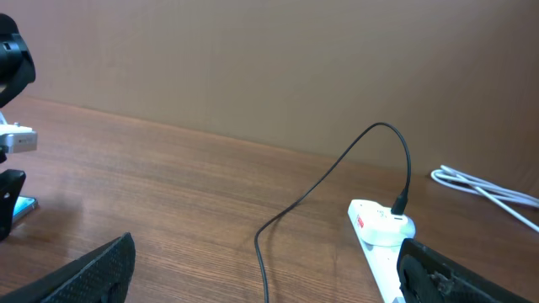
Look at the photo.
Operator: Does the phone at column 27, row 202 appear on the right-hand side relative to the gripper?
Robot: no
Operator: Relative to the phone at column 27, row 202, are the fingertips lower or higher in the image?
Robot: lower
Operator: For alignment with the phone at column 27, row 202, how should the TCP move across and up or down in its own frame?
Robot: left: 30.6 cm and down: 13.1 cm
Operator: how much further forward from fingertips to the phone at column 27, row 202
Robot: 21.1 cm
